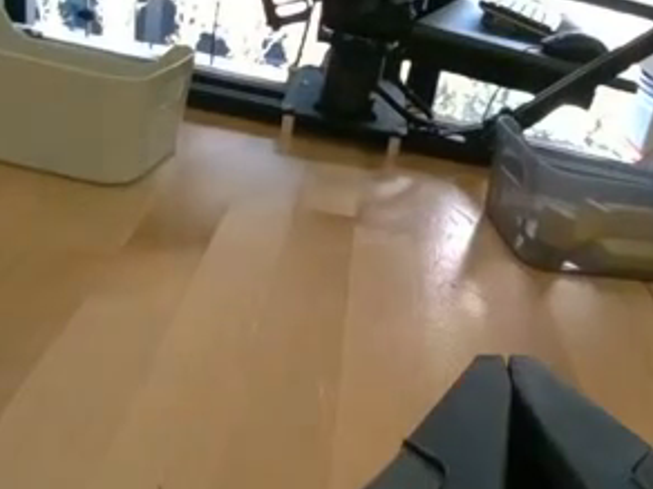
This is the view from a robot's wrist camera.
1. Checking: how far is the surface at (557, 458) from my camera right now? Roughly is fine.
The camera is 7 centimetres from the surface at (557, 458).
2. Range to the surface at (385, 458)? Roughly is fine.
34 centimetres.
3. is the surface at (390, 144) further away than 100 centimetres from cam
No
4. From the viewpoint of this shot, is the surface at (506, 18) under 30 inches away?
No
